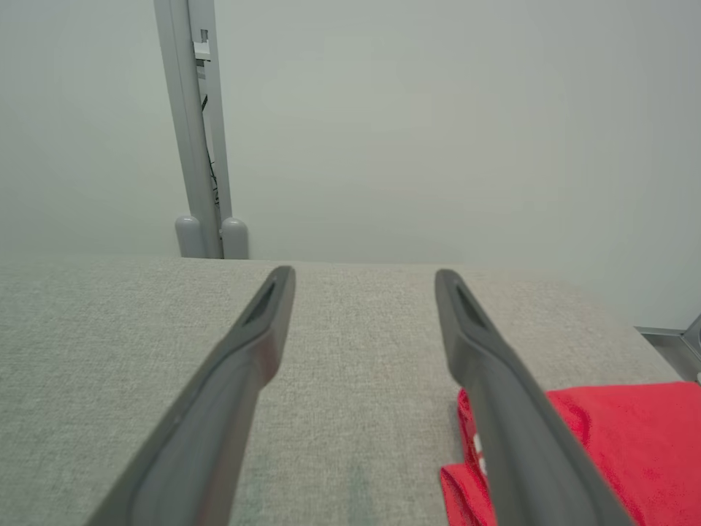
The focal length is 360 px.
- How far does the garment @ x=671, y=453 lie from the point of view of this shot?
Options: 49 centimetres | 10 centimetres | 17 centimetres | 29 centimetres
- 17 centimetres
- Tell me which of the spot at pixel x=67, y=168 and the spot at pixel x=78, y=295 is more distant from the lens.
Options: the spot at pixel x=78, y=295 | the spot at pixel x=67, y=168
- the spot at pixel x=67, y=168
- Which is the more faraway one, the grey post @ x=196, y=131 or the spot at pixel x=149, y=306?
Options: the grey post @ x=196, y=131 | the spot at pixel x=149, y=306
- the grey post @ x=196, y=131
